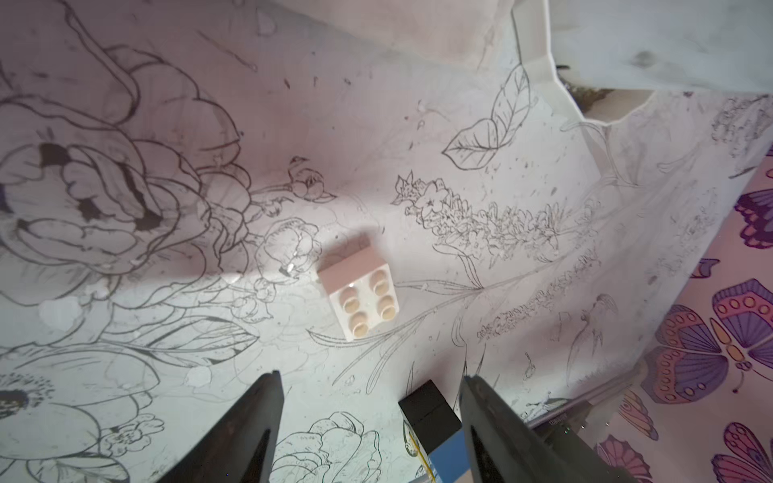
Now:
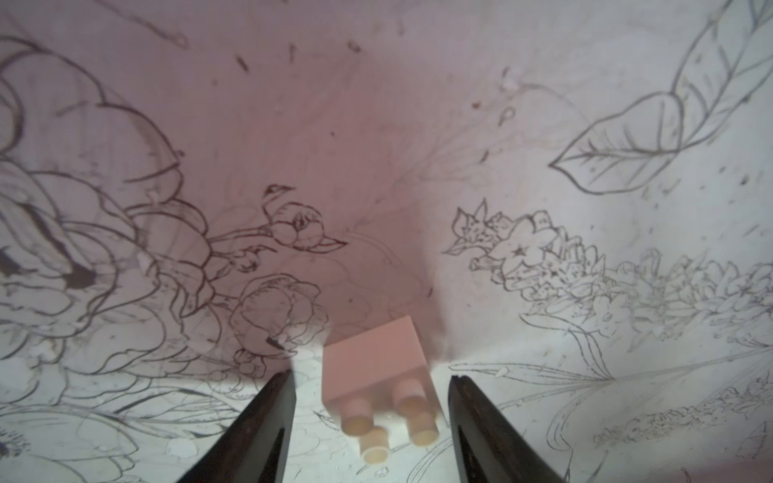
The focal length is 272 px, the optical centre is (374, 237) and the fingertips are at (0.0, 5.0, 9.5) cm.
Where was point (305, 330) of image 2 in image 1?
[306, 260]
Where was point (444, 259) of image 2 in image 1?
[391, 208]
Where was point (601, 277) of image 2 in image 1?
[470, 219]
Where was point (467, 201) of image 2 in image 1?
[403, 171]
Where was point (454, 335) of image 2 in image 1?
[397, 260]
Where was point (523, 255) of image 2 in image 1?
[432, 205]
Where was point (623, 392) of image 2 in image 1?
[489, 297]
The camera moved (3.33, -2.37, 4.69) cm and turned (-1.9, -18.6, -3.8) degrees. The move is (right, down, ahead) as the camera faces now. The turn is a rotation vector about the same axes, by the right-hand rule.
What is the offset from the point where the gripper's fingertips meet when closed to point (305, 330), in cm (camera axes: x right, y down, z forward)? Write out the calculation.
Match in image 1: (306, 260)
Lens distortion: small
Without the rotation = (306, 260) rotated by (1.9, 18.6, 3.8) degrees = (395, 249)
Parallax in x = 395 − 305 = 90 px
Pixels from centre = 395 − 374 = 21 px
Depth = (focal length × move right − pixels from centre × move ahead) / parallax = (272 × 3.33 − 21 × 4.69) / 90 = (905.76 − 98.49) / 90 = 807.27 / 90 = 9.0 cm
Right of the camera ≈ -2.3 cm
Down from the camera ≈ 2.9 cm
From the fingertips = (right, down, depth) − fingertips = (-2.3, 2.9, 9.0) − (0.0, 5.0, 9.5) = (-2.3, -2.1, -0.5) cm
Would the fingertips close on that exact spot? no
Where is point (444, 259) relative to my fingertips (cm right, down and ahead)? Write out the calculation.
Match in image 1: (391, 208)
Lens distortion: small
Without the rotation = (391, 208) rotated by (1.9, 18.6, 3.8) degrees = (488, 201)
Parallax in y = 201 − 259 = -58 px
Pixels from centre = 201 − 237 = -36 px
Depth = (focal length × move down − pixels from centre × move ahead) / parallax = (272 × (-2.37) − (-36) × 4.69) / (-58) = (-644.64 − (-168.84)) / (-58) = -475.8 / (-58) = 8.2 cm
Right of the camera = (x − centre x) × depth / focal length = (444 − 374) × 8.2 / 272 = 2.1 cm
Down from the camera = (y − centre y) × depth / focal length = (259 − 237) × 8.2 / 272 = 0.7 cm
From the fingertips = (right, down, depth) − fingertips = (2.1, 0.7, 8.2) − (0.0, 5.0, 9.5) = (2.1, -4.3, -1.3) cm
Would the fingertips close on that exact spot? no
